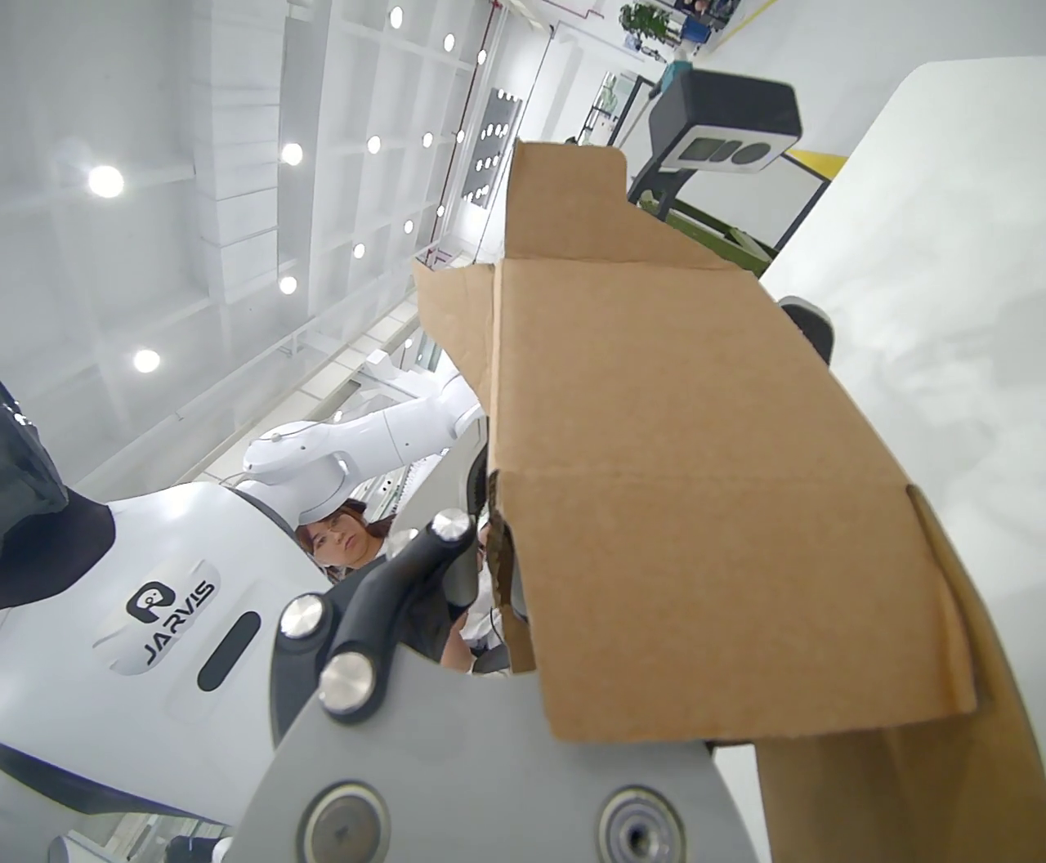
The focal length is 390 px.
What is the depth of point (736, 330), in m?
0.101
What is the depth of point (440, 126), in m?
5.725
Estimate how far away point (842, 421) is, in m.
0.077
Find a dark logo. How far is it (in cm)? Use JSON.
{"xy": [154, 594], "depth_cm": 30.4}
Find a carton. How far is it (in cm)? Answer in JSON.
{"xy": [731, 565], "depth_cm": 5.9}
